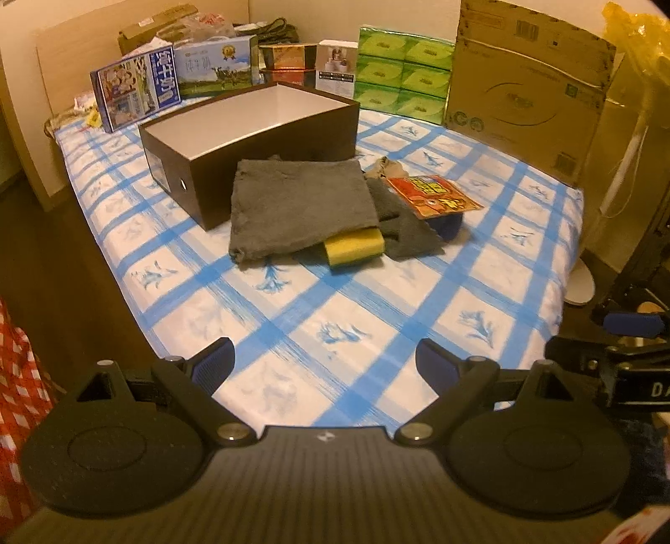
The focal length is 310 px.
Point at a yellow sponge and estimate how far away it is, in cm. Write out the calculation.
Position in the image: (352, 246)
Edges: (326, 253), (383, 238)
Span in pixels = sqrt((383 - 326)^2 + (253 - 238)^2) = 59 px
Real span: about 7.0 cm
Depth = focal length * real span / span in pixels = 310 * 7.0 / 59 = 36.8 cm
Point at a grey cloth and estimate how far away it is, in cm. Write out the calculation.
Position in the image: (287, 206)
Edges: (231, 213), (366, 186)
Span in pixels = sqrt((366 - 231)^2 + (213 - 186)^2) = 138 px
Real span: about 18.0 cm
Depth = focal length * real span / span in pixels = 310 * 18.0 / 138 = 40.4 cm
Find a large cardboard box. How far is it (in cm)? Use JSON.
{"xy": [531, 78], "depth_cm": 51.0}
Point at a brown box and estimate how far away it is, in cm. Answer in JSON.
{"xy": [194, 146], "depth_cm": 57.6}
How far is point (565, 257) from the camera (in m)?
0.427
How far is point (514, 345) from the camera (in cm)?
31.6
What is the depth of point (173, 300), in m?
0.350
